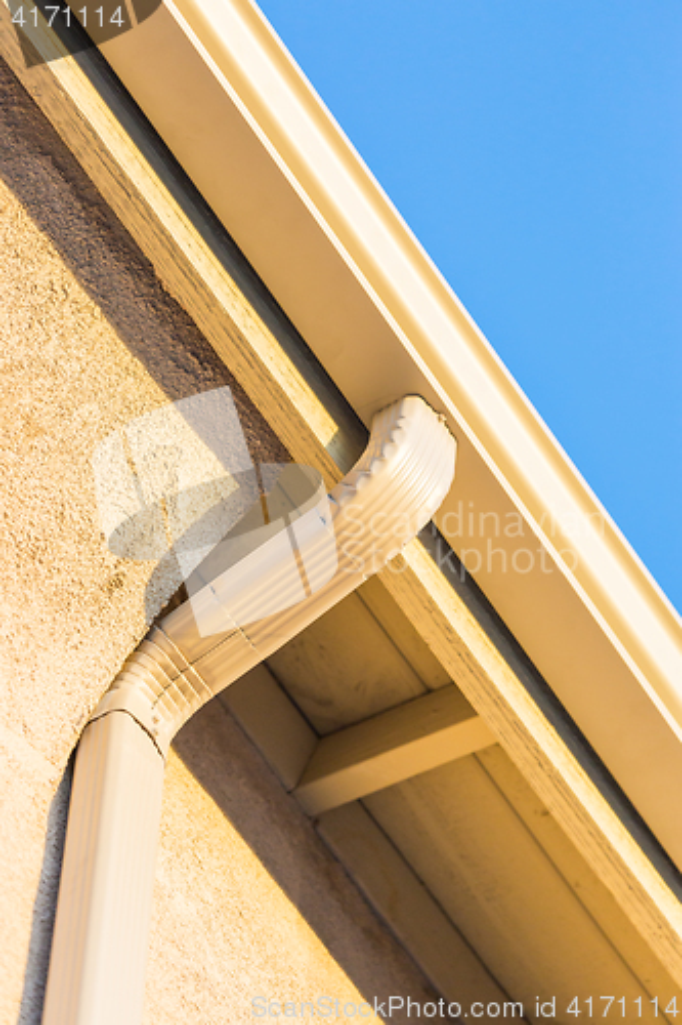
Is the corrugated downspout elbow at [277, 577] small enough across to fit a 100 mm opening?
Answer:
yes
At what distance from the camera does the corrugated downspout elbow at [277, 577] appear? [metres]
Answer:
1.265
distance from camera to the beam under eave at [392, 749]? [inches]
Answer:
60.6
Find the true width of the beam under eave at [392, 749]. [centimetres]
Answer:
8.5
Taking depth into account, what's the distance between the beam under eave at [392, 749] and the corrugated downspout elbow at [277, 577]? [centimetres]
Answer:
37.5
